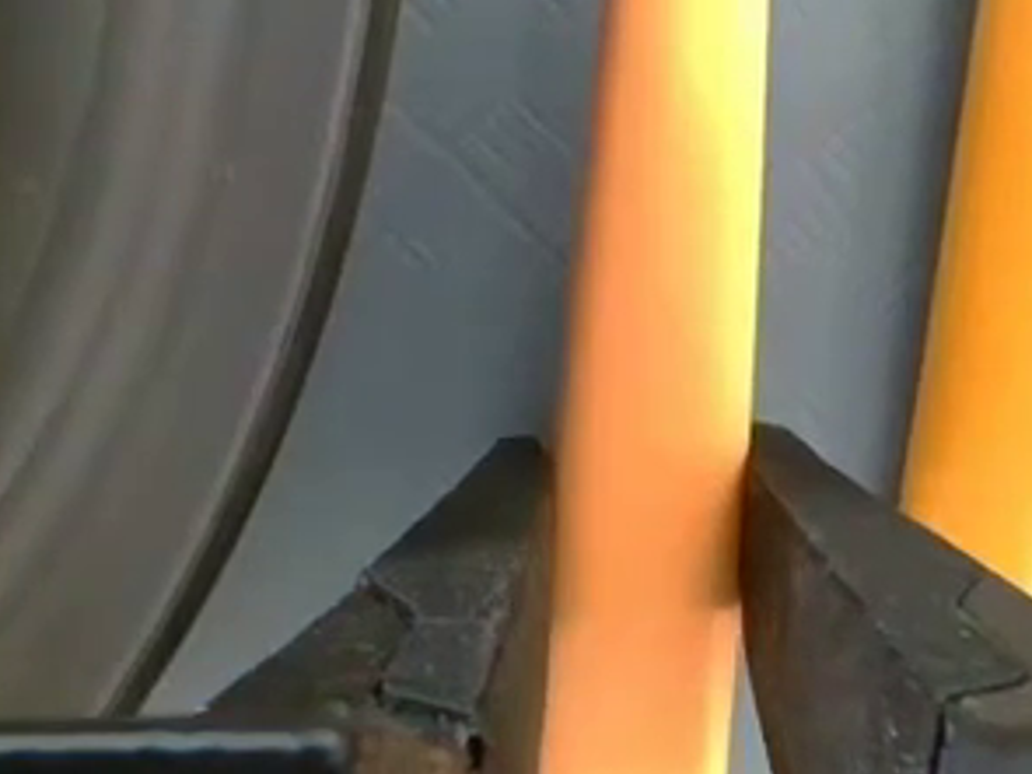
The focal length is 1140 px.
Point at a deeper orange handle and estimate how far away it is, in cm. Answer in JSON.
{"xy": [659, 401], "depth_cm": 9.2}
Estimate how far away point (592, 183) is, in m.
0.10
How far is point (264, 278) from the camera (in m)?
0.11
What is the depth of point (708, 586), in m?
0.10
